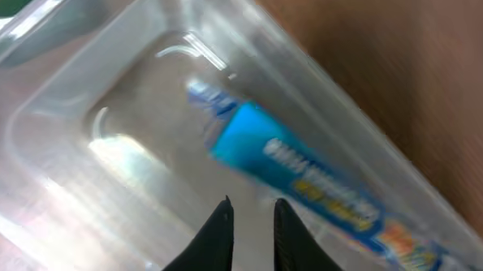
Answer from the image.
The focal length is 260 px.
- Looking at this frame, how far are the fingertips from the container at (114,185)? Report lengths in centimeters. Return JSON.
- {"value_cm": 14.3}
